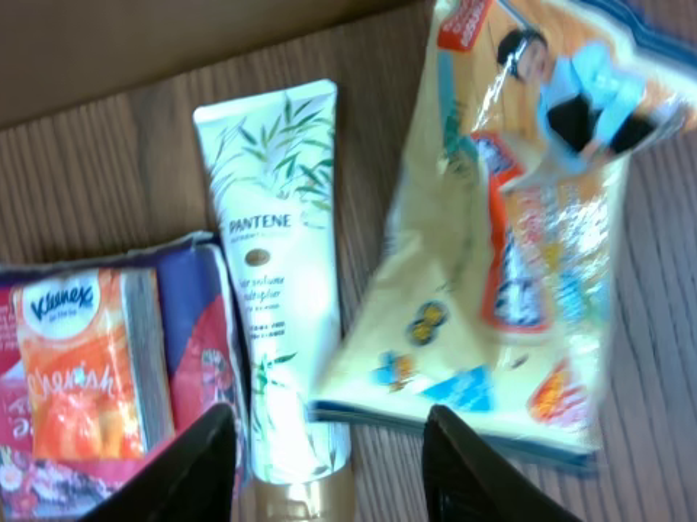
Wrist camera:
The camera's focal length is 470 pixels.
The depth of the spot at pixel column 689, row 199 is 9.1 inches.
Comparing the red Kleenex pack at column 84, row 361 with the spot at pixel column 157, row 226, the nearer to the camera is the red Kleenex pack at column 84, row 361.
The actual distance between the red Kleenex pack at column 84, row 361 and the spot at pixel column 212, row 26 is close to 6.9 inches.
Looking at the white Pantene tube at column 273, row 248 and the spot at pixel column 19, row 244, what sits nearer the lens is the white Pantene tube at column 273, row 248.
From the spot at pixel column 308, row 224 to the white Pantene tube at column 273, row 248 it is 0.8 inches.
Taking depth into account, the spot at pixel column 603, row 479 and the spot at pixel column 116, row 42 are 13.5 inches apart.
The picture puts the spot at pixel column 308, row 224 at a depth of 8.4 inches.
